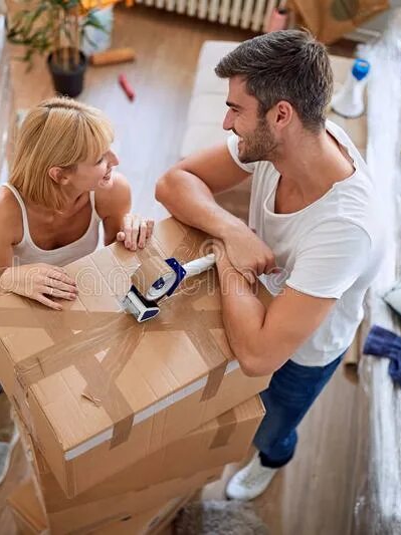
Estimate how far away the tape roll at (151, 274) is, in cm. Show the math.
Endpoints: (132, 284), (165, 263)
Actual span: about 7.2 cm
Span in the image = sqrt((165 - 132)^2 + (284 - 263)^2) = 39 px
Focal length: about 650 px
Depth = focal length * actual span / span in the image = 650 * 7.2 / 39 = 120.0 cm
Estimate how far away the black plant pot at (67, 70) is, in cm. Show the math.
Endpoints: (69, 47), (69, 98)
Actual span: about 23.6 cm
Span in the image = 98 - 47 = 51 px
Depth = focal length * actual span / span in the image = 650 * 23.6 / 51 = 300.8 cm
